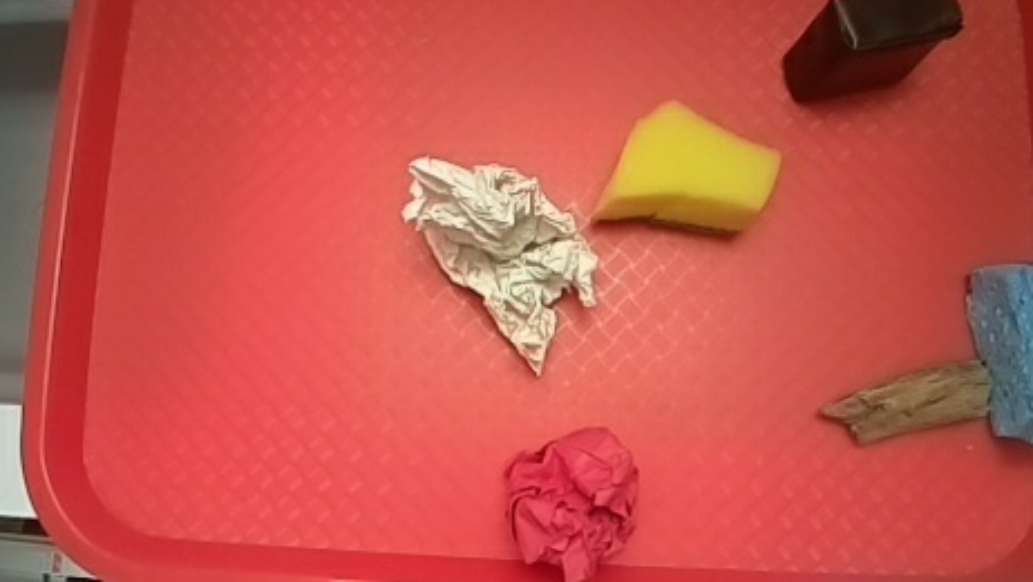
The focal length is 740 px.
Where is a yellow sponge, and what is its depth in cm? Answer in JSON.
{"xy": [694, 171], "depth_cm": 26.1}
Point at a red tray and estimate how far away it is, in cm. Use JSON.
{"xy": [126, 500], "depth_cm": 28.3}
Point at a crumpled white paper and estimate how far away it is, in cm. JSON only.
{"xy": [501, 247], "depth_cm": 26.7}
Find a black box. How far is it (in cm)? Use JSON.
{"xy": [870, 41], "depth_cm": 25.1}
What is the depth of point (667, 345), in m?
0.280
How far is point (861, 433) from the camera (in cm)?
27.0
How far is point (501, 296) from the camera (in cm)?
26.9
